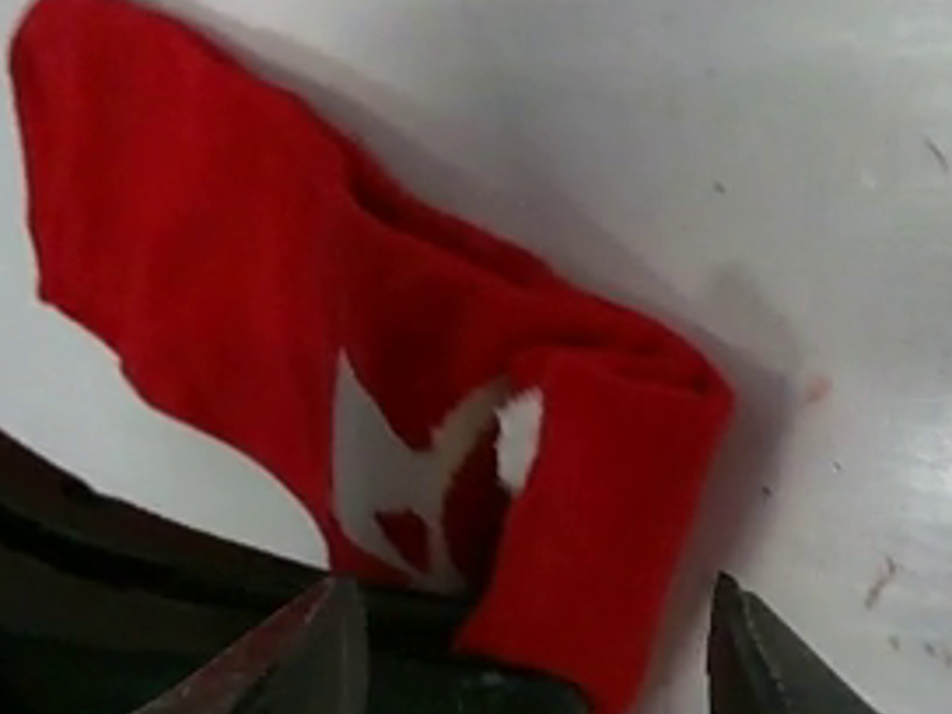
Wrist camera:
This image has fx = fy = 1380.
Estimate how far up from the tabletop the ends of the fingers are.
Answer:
approximately 5.6 cm
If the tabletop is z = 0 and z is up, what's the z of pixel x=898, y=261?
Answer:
approximately 0.0 cm
